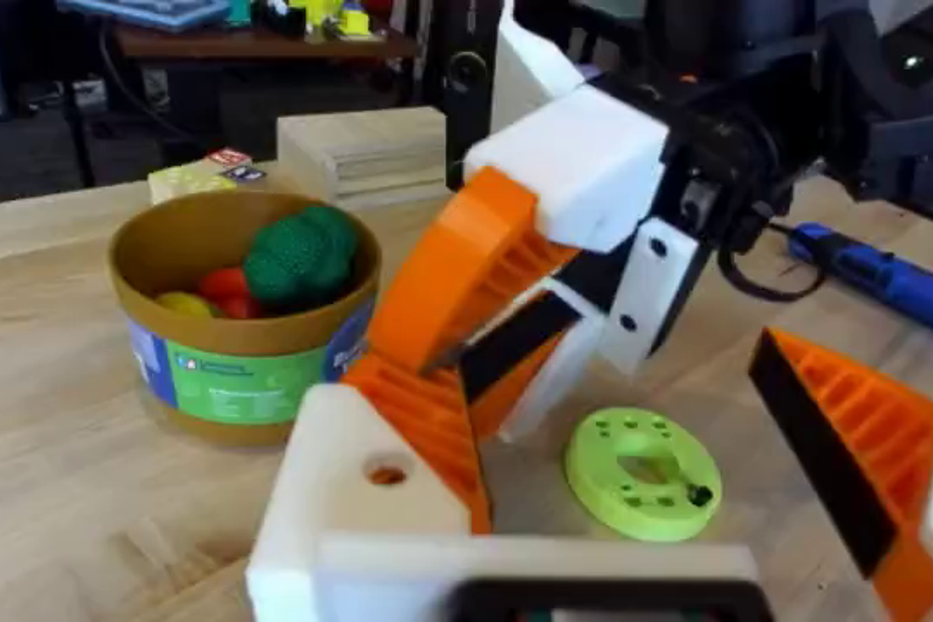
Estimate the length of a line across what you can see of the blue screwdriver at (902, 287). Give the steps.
True size ≈ 4.6 cm
Edges: (893, 308), (913, 264)
Size in pixels = sqrt((913 - 893)^2 + (308 - 264)^2) = 48 px
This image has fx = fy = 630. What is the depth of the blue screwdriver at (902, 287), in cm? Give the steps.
Distance from the camera = focal length * true size / size in pixels = 630 * 4.6 / 48 = 60.4 cm
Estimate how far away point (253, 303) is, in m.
0.376
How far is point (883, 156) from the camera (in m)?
0.233
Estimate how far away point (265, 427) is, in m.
0.348
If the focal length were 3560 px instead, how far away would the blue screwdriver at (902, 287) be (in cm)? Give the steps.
Distance from the camera = focal length * true size / size in pixels = 3560 * 4.6 / 48 = 341.2 cm
